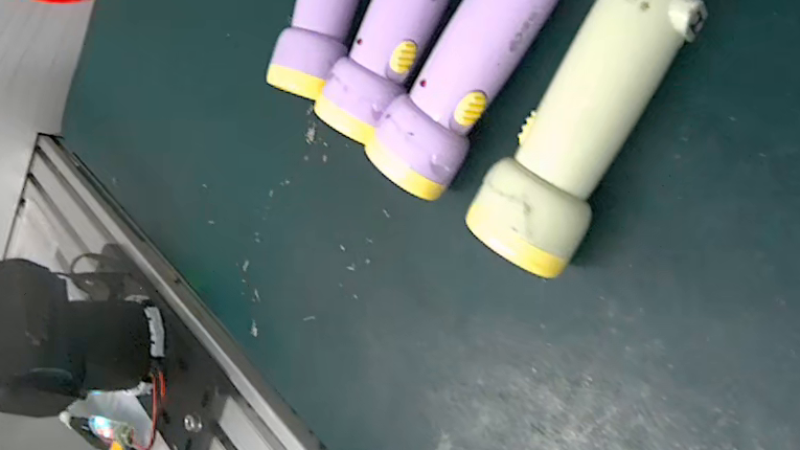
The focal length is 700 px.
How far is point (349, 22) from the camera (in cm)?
41.1
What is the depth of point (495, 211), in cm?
29.3
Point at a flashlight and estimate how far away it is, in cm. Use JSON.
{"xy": [526, 215], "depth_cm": 28.5}
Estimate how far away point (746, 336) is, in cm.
26.2
